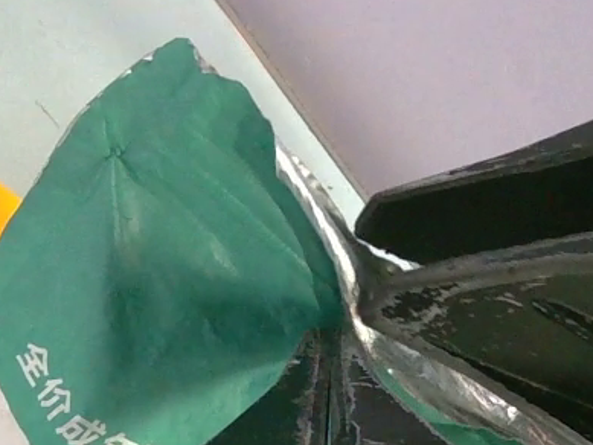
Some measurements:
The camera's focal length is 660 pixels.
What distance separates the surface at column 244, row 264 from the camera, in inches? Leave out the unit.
5.5
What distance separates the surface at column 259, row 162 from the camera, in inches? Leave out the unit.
5.3
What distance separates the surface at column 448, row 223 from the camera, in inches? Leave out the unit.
6.6
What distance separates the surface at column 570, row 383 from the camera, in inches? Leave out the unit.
5.7
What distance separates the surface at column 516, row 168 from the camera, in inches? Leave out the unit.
6.3
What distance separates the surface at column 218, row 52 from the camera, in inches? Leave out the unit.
26.2
